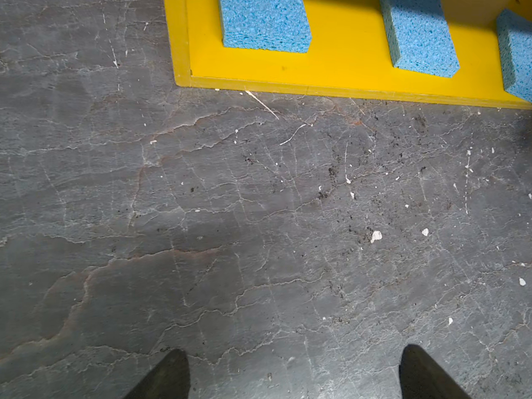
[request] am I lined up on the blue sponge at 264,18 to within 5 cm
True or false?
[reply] false
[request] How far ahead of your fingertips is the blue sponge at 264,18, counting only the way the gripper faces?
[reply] ~8.7 in
